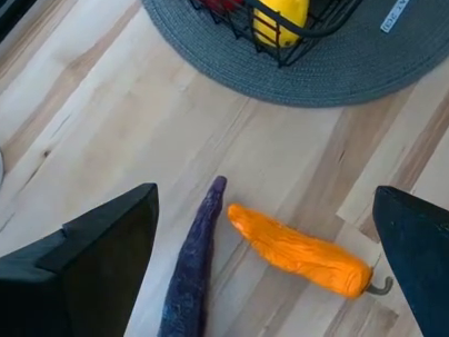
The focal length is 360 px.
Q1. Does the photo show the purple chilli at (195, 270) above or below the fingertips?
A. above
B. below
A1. B

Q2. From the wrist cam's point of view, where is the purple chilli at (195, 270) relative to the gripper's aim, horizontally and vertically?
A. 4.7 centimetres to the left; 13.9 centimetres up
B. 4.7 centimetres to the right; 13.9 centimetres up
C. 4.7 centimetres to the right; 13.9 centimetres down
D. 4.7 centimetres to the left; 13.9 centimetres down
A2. D

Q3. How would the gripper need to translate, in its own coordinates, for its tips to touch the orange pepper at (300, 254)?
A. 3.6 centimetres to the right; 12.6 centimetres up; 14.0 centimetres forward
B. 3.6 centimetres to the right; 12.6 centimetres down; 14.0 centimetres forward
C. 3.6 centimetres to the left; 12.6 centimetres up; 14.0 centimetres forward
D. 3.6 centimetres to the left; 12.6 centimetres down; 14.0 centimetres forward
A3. B

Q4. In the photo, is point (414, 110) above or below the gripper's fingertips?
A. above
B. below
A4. A

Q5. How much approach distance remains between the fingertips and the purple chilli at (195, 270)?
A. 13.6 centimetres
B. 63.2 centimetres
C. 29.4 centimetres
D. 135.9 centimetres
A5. A

